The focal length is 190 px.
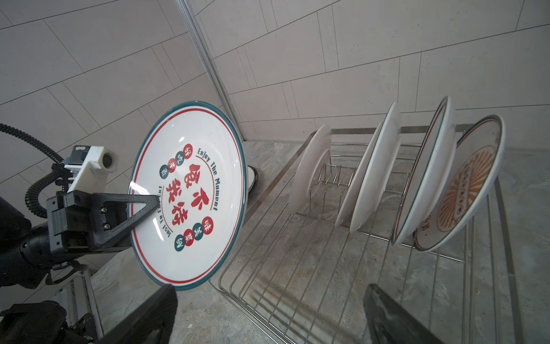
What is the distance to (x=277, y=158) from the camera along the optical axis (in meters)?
0.681

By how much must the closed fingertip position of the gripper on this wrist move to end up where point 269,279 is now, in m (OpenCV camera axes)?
(0.010, 0.118, 0.274)

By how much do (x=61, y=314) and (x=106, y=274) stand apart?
222mm

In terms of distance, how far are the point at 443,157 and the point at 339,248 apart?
218 millimetres

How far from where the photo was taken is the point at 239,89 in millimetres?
785

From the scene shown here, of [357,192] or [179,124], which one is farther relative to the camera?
[357,192]

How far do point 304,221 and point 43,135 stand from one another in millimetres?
712

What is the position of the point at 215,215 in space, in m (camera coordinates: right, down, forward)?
(-0.053, 0.031, 0.209)

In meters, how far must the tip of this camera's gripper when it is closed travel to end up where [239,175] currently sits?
0.112

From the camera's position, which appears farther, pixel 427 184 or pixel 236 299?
pixel 236 299

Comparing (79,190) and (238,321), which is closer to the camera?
(79,190)

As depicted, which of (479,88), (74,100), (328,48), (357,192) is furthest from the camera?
(74,100)

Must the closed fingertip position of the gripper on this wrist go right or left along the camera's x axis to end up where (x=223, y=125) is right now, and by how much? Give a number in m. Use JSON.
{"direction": "left", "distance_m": 0.043}

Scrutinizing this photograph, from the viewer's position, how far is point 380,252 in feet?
1.080

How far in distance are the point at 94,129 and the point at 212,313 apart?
0.607 m

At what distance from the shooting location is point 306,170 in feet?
1.080

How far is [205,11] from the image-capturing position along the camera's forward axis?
658 mm

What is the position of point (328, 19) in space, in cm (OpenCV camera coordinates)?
(15.3, -37.2, 46.2)

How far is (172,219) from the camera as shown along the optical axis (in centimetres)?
24.6

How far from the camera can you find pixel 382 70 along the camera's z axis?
0.461 metres

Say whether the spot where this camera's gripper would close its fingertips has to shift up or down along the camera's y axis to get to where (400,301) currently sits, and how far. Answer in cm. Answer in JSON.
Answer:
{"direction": "down", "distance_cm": 10.2}

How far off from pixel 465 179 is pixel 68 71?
0.896m

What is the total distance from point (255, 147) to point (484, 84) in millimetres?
644

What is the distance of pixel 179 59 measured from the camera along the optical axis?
2.355ft

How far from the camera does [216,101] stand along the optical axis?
2.763ft

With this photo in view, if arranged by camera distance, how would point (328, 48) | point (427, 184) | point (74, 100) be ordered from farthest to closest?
1. point (74, 100)
2. point (328, 48)
3. point (427, 184)

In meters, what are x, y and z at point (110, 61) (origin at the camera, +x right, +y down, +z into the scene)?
(-0.469, -0.354, 0.586)
